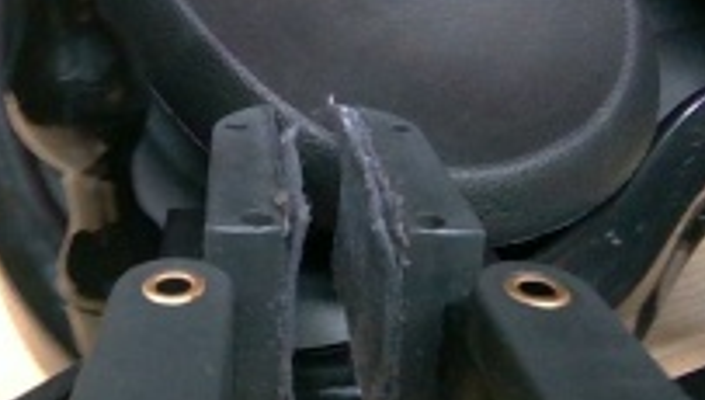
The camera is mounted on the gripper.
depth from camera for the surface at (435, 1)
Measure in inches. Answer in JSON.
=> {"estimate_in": 5.3}
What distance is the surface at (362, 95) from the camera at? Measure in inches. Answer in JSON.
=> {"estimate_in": 4.4}
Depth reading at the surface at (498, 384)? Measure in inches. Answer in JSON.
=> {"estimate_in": 2.7}
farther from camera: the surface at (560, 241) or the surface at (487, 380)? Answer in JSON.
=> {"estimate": "surface at (560, 241)"}
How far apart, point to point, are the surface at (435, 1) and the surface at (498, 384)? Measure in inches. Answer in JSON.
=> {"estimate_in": 3.2}
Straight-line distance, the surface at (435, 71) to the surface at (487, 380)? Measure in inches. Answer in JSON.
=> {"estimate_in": 2.7}
